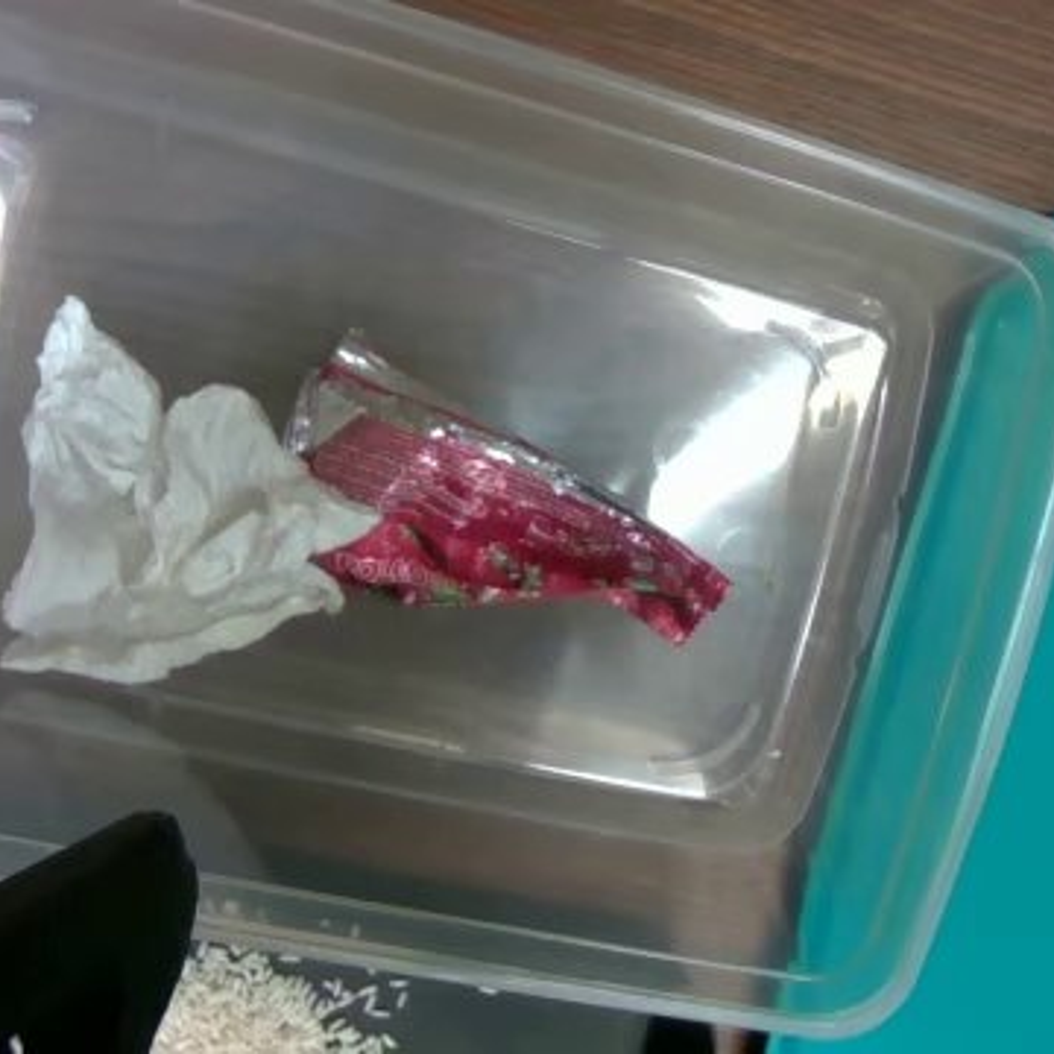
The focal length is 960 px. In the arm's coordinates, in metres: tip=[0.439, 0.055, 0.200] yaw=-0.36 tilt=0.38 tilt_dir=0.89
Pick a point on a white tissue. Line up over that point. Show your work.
White tissue: pixel (188, 516)
Spot straight below the gripper: (568, 593)
Error right in the picture ≈ -0.096 m
Error up in the picture ≈ 0.023 m
Picture right, in the arm's axes = (cos(yaw), sin(yaw)) = (cos(-0.36), sin(-0.36)) = (0.936, -0.352)
Picture up, in the arm's axes = (-sin(yaw), cos(yaw)) = (0.352, 0.936)
Move = error right × picture right + error up × picture up = -0.096 × (0.936, -0.352) + 0.023 × (0.352, 0.936) = (-0.082, 0.055) m
New position = tip + move = (0.439, 0.055) + (-0.082, 0.055) = (0.357, 0.110) m
Length of the move = √((-0.082)² + 0.055²) = 0.099 m
Lined up before the move (within 0.02 m)? 0.099 ≥ 0.02, so no
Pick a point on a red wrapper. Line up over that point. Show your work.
Red wrapper: pixel (502, 531)
Spot straight below the gripper: (568, 593)
Error right in the picture ≈ -0.018 m
Error up in the picture ≈ 0.018 m
Picture right, in the arm's axes = (cos(yaw), sin(yaw)) = (cos(-0.36), sin(-0.36)) = (0.936, -0.352)
Picture up, in the arm's axes = (-sin(yaw), cos(yaw)) = (0.352, 0.936)
Move = error right × picture right + error up × picture up = -0.018 × (0.936, -0.352) + 0.018 × (0.352, 0.936) = (-0.011, 0.023) m
New position = tip + move = (0.439, 0.055) + (-0.011, 0.023) = (0.428, 0.078) m
Length of the move = √((-0.011)² + 0.023²) = 0.025 m
Lined up before the move (within 0.02 m)? 0.025 ≥ 0.02, so no
